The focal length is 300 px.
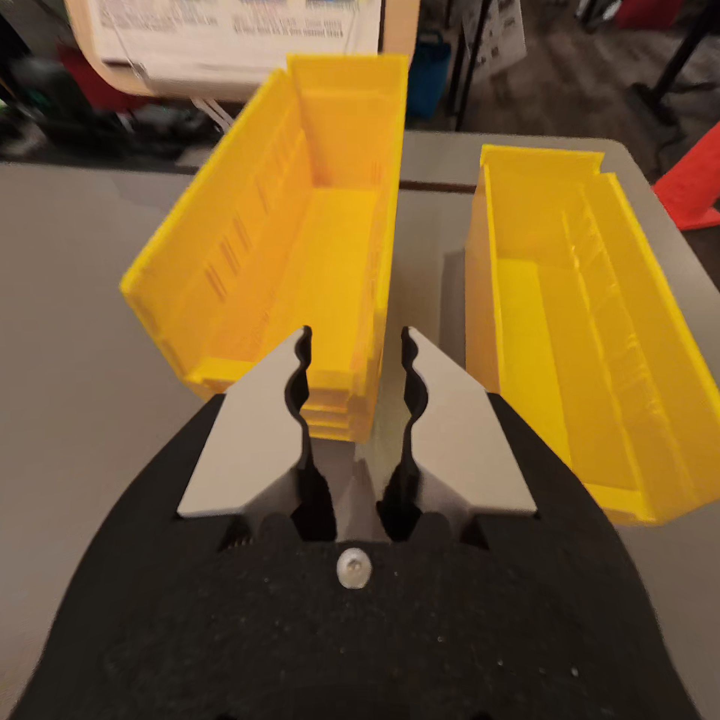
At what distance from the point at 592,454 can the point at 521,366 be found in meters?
0.09

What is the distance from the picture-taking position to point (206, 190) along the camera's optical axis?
0.17 metres

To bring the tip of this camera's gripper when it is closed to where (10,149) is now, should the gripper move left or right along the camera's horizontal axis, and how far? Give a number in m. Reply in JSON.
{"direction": "left", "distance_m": 0.566}

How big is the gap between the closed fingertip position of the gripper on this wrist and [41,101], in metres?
0.69

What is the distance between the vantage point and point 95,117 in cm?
48.4

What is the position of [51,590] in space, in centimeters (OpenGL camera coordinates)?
(-19.7, -14.7, -19.3)

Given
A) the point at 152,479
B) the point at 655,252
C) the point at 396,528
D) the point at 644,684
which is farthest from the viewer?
the point at 655,252

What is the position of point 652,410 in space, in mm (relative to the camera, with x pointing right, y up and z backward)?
(170, -29, -176)

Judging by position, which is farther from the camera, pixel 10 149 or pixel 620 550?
pixel 10 149

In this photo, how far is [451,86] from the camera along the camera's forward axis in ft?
6.29

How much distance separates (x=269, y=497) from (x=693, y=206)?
1968 millimetres

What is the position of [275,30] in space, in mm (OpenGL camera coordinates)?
(-80, 312, -286)

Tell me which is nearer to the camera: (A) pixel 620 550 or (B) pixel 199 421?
(A) pixel 620 550

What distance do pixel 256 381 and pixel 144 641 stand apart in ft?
0.21

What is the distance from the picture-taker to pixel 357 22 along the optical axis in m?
0.28

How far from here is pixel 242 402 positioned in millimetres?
89

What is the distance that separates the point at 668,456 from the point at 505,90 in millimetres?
2854

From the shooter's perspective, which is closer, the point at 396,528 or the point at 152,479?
the point at 152,479

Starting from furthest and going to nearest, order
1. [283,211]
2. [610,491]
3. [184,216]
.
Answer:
[283,211] > [610,491] > [184,216]

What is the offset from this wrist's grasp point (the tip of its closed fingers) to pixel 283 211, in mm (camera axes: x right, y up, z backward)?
(-67, 117, -115)

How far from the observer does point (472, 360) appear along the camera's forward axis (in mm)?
240

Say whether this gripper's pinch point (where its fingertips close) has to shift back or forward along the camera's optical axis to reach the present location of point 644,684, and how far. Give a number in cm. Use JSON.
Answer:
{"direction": "back", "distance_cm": 11.1}

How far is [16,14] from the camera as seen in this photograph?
96.84 inches

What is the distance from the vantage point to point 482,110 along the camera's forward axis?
1.95 m

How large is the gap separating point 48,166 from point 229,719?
714 mm

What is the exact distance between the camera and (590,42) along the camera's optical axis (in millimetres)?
2592

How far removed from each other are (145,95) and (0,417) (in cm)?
34.6
